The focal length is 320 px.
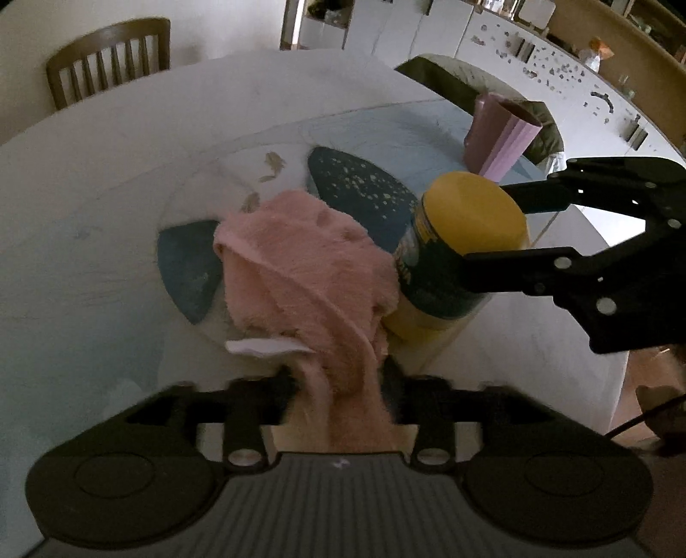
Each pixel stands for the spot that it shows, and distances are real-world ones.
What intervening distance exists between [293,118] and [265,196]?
15.4 centimetres

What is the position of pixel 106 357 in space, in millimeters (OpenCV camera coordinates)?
(-155, 47, 169)

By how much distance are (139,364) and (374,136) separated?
13.83 inches

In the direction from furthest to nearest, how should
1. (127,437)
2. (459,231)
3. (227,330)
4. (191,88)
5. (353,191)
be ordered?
(191,88), (353,191), (227,330), (459,231), (127,437)

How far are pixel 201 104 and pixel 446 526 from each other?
0.467m

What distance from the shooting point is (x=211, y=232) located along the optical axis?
0.241m

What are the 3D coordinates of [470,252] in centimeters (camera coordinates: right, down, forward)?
(5.9, -1.6, 13.6)

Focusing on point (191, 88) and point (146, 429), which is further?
point (191, 88)

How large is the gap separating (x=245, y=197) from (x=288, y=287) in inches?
6.21

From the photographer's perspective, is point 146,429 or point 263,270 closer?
point 146,429

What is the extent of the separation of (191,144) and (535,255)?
339mm

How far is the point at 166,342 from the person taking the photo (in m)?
0.186

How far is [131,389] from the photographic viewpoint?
164mm

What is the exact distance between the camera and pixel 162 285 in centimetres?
20.7

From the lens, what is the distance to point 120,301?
0.192 metres

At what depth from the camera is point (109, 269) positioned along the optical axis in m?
0.203

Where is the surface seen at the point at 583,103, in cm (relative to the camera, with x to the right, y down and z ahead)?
(138.4, -104.3, 120.1)

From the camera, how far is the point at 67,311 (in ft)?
0.577

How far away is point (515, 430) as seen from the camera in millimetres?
63

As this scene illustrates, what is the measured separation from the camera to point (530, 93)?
141.8 cm

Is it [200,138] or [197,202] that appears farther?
[200,138]

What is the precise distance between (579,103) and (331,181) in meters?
1.904

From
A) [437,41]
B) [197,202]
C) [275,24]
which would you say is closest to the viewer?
[197,202]
